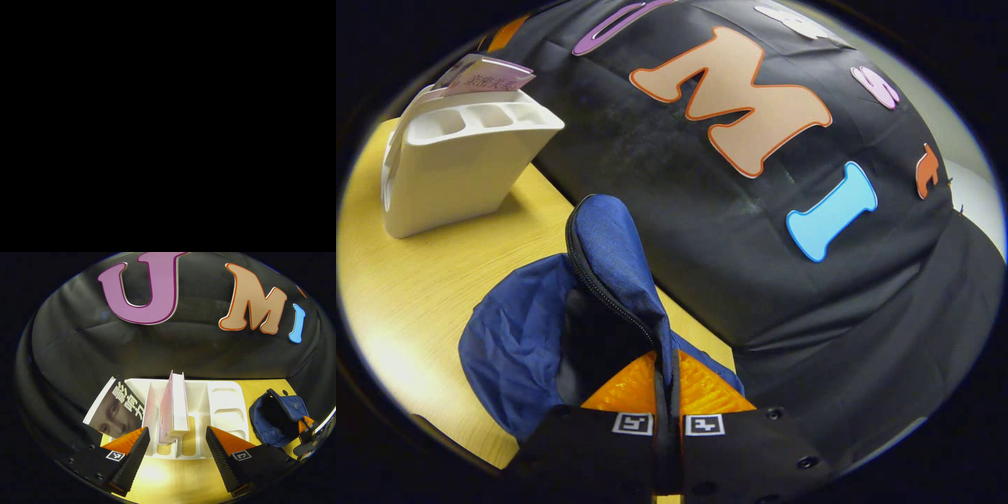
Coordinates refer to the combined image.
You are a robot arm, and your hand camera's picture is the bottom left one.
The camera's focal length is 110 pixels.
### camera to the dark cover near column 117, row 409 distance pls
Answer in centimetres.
24.2 centimetres

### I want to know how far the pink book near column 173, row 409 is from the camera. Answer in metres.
0.186 metres

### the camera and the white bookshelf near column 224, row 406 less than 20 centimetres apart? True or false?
False

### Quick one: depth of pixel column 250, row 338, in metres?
0.320 metres

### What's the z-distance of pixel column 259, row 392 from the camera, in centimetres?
47.1 centimetres

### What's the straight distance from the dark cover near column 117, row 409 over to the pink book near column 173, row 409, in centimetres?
14.6 centimetres

